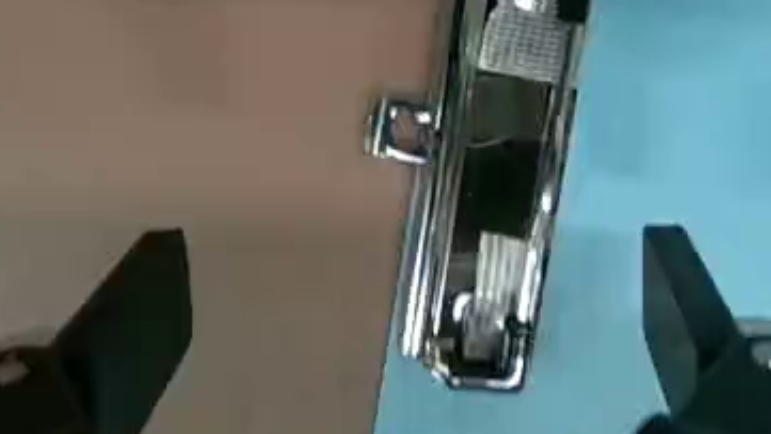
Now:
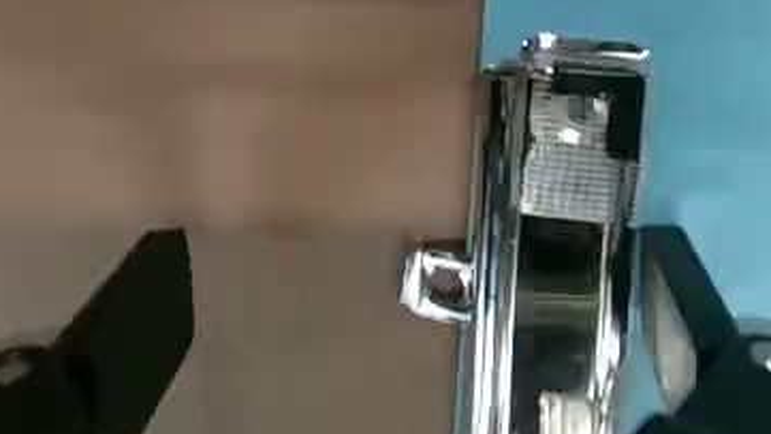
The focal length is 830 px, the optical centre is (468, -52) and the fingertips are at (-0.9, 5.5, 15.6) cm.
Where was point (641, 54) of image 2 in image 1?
out of view
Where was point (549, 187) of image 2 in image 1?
[506, 46]
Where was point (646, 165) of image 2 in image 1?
[590, 35]
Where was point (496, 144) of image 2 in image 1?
[462, 5]
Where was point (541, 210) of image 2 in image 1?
[496, 67]
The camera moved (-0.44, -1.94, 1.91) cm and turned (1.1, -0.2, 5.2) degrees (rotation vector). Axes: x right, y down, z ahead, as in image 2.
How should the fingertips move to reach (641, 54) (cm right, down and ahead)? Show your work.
In image 1: out of view, so can't triangulate
Depth by eye ≈ 14.3 cm
Right of the camera = (x - centre x) × depth / focal length = (641 - 468) × 14.3 / 830 = 3.0 cm
Down from the camera = (y - centre y) × depth / focal length = (54 - (-52)) × 14.3 / 830 = 1.8 cm
Offset = (right, down, depth) - fingertips = (3.0, 1.8, 14.3) - (-0.9, 5.5, 15.6) = (3.9, -3.7, -1.3) cm
If I closed now, would that point be between the fingertips? no
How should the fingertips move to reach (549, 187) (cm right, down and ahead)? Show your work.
In image 1: (506, 46)
Lens distortion: small
Corrected for the turn = (506, 46) rotated by (-1.1, 0.2, -5.2) degrees = (518, 58)
Parallax in y = 58 - 187 = -129 px
Pixels from centre = 58 - (-52) = 110 px
Depth = (focal length × move down - pixels from centre × move ahead) / parallax = (830 × (-1.94) - 110 × 1.91) / (-129) = (-1610.2 - 210.1) / (-129) = -1820.3 / (-129) = 14.1 cm
Right of the camera = (x - centre x) × depth / focal length = (549 - 468) × 14.1 / 830 = 1.4 cm
Down from the camera = (y - centre y) × depth / focal length = (187 - (-52)) × 14.1 / 830 = 4.1 cm
Offset = (right, down, depth) - fingertips = (1.4, 4.1, 14.1) - (-0.9, 5.5, 15.6) = (2.3, -1.4, -1.5) cm
If I closed now, would that point be between the fingertips? maybe
